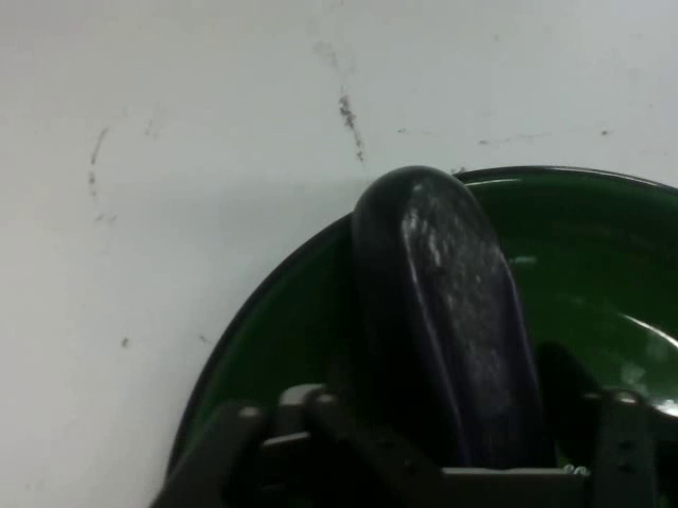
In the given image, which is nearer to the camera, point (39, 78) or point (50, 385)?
point (50, 385)

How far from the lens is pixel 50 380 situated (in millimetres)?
234

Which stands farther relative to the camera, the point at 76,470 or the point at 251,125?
the point at 251,125

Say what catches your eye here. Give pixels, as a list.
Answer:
- eggplant (446,319)

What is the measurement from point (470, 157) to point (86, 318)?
0.535ft

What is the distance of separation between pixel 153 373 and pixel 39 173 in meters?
0.110

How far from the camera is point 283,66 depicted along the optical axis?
29.4 centimetres

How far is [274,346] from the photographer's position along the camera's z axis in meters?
0.217

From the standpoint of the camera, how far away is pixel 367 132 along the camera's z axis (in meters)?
0.274

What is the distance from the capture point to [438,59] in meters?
0.287

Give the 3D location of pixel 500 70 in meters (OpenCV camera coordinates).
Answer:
(0.070, -0.080, 0.280)

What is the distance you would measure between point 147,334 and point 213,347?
26mm

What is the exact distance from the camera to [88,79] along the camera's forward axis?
301mm

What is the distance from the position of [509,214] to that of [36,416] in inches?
7.12

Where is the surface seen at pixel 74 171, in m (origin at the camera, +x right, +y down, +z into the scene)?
(-0.114, -0.035, 0.277)

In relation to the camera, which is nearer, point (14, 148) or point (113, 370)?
point (113, 370)

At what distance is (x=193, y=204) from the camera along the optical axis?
26.5 centimetres

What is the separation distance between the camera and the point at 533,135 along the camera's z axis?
0.863ft
